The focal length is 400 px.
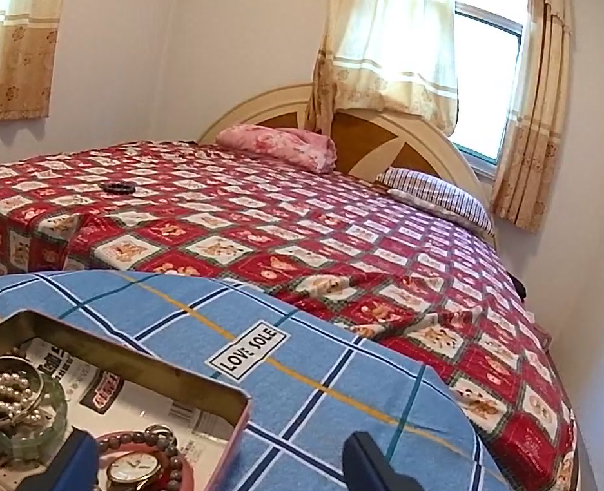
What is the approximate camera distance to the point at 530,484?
344 millimetres

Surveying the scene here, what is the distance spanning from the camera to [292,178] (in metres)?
1.648

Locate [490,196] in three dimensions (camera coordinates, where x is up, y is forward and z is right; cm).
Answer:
(32.1, 206.3, 107.8)

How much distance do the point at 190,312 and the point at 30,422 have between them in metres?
0.208

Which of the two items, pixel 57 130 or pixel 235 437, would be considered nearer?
pixel 235 437

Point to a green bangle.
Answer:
(35, 435)

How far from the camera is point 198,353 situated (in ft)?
1.074

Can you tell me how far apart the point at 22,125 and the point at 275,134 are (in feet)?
4.627

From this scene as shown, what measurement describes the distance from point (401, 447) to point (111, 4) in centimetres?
273.9

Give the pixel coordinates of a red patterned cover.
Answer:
(293, 235)

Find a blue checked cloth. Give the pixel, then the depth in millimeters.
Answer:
(326, 410), 302 millimeters

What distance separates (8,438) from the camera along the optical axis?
6.39 inches

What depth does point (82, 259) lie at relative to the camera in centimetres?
55.1

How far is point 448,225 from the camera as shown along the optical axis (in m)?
1.717

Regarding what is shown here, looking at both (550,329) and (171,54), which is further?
(171,54)

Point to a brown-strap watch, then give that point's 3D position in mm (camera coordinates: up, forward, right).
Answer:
(133, 467), at (-127, 186, -95)

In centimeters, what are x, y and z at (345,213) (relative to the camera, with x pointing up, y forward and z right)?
(10.0, 121.4, 13.6)

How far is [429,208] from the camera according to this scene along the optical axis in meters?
1.871

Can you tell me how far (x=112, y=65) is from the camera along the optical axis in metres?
2.210

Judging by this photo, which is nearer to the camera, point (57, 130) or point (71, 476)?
point (71, 476)

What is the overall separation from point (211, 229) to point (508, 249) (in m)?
1.987
